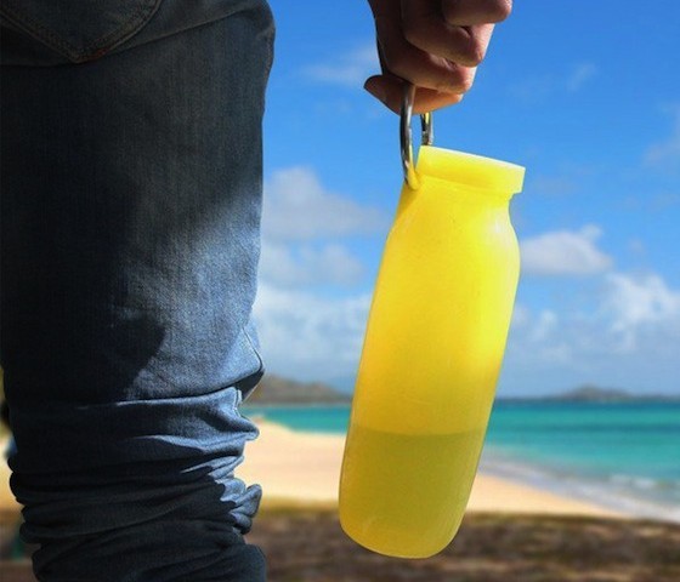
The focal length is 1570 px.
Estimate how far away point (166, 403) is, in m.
0.86
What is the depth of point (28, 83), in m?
0.86
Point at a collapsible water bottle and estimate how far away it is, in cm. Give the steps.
Pixel: (431, 349)
Opposite edges: (395, 553), (464, 157)
Size in the image = √((464 − 395)² + (553 − 157)²) = 402 px
Actual size ≈ 23.8 cm
Depth = focal length × actual size ÷ size in the image = 1570 × 23.8 ÷ 402 = 93.0 cm
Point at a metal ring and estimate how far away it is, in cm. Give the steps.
Pixel: (407, 135)
Opposite edges: (409, 83), (413, 189)
Size in the image = √((413 − 409)² + (189 − 83)²) = 106 px
Actual size ≈ 6.5 cm
Depth = focal length × actual size ÷ size in the image = 1570 × 6.5 ÷ 106 = 96.3 cm
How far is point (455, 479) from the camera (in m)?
0.93
